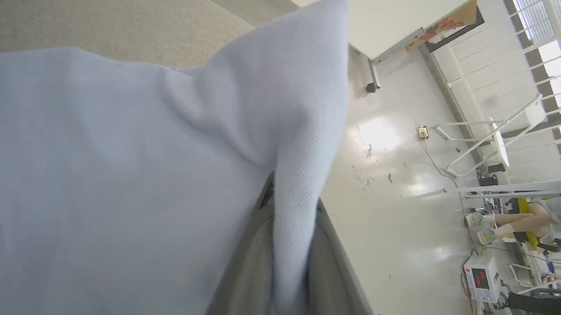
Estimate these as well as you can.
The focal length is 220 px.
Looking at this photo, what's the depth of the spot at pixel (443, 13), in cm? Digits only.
101.8
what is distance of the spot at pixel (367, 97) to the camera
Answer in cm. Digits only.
132.9
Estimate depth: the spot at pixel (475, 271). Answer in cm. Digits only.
149.3
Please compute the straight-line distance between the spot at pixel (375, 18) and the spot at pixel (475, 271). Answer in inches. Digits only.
71.7
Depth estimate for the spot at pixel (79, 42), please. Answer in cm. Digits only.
16.9
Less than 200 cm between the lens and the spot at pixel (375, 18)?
Yes.
